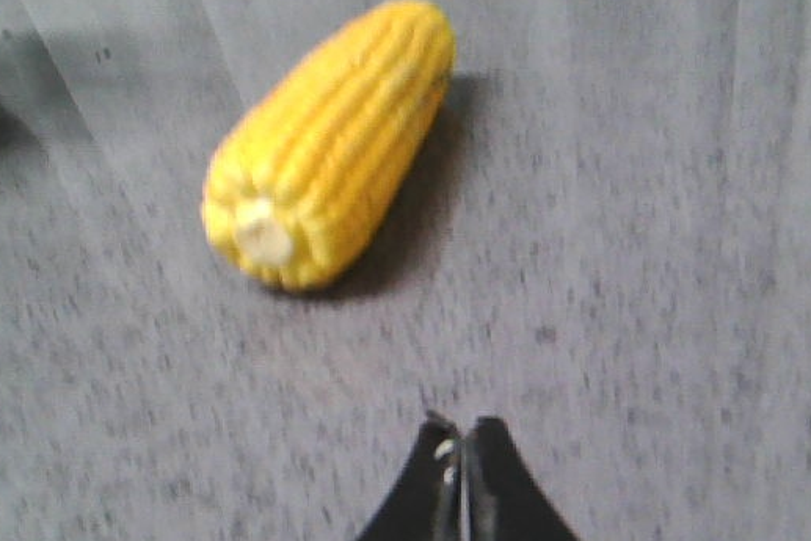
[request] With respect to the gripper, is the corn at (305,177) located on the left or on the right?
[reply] left
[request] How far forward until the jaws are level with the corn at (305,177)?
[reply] 4.1 inches
